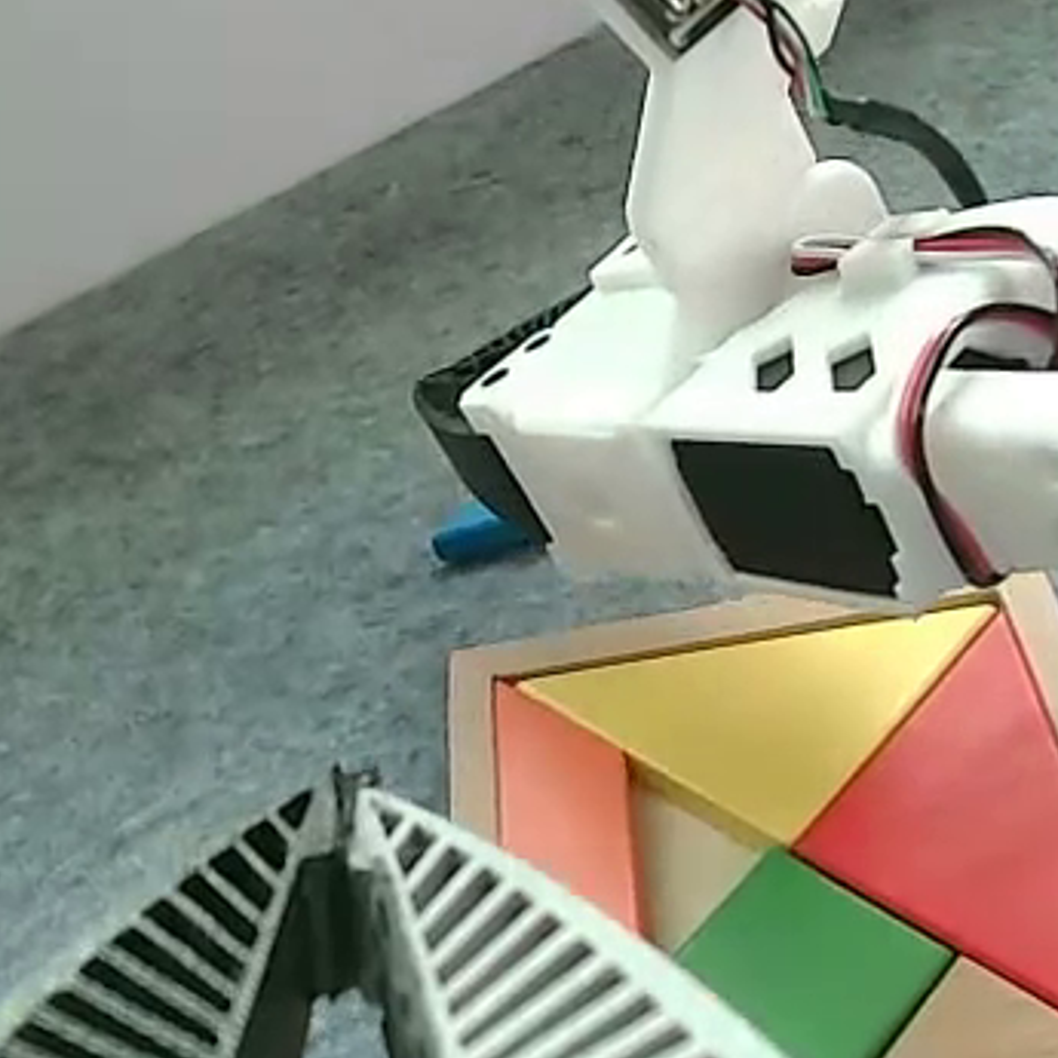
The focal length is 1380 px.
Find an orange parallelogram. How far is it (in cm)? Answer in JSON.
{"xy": [562, 801], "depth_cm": 26.3}
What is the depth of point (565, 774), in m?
0.267
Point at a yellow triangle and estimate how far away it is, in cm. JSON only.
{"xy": [792, 725], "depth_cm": 26.1}
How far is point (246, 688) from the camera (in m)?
0.320
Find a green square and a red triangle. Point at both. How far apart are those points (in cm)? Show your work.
Green square: at (814, 964), depth ≈ 22.7 cm
Red triangle: at (1010, 847), depth ≈ 23.2 cm
Offset across the image ≈ 3.9 cm
Depth offset = 23.2 − 22.7 = 0.5 cm
Total distance = √(offset across the image² + depth offset²) = √(3.9² + 0.5²) = 3.9 cm
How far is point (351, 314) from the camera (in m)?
0.421
